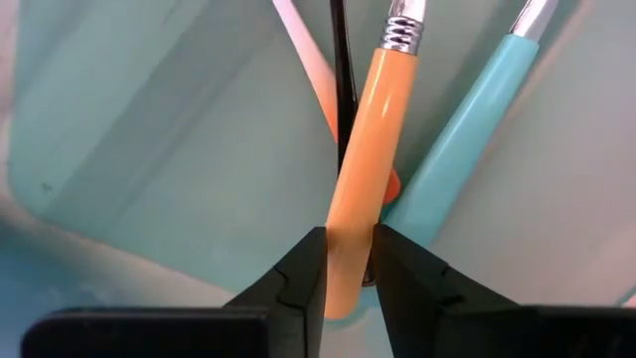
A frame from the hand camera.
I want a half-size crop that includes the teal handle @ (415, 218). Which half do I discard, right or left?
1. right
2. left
2
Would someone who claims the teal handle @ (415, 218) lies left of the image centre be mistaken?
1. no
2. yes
2
